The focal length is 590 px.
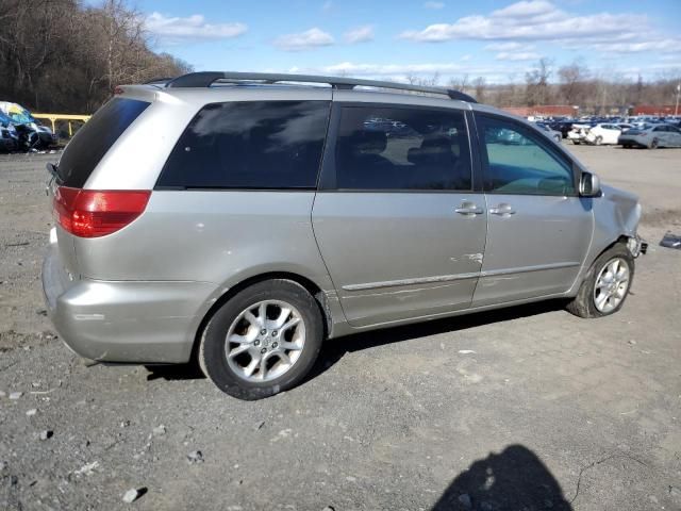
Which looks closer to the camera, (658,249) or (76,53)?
(658,249)

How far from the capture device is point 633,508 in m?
2.84

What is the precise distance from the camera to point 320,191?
3670 mm

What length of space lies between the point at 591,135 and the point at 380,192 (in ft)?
126

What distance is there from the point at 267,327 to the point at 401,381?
1.01m

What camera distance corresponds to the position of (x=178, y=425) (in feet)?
11.0

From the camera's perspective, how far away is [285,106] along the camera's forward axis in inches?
143

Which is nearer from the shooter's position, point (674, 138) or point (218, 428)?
point (218, 428)

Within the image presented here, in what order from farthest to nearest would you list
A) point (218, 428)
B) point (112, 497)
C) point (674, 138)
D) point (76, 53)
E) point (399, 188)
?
point (76, 53) > point (674, 138) > point (399, 188) > point (218, 428) > point (112, 497)

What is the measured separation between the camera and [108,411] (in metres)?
3.45

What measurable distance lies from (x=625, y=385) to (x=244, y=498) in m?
2.76

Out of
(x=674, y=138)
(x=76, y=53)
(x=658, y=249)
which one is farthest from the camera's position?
(x=76, y=53)

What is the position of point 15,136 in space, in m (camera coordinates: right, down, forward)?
(-11.28, -4.12, 20.61)

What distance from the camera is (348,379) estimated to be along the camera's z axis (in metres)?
4.00

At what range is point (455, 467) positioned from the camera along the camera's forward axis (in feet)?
10.1

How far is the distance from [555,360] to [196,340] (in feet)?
8.75

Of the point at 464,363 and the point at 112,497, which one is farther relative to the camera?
the point at 464,363

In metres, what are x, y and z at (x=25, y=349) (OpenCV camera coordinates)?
(-2.22, 0.66, 4.18)

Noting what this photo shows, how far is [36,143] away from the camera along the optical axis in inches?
840

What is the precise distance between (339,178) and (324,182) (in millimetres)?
119

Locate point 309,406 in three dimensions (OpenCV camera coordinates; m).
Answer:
(-0.19, 0.92, 3.64)

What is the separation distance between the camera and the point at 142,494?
9.08 feet

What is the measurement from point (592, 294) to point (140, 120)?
13.2 feet
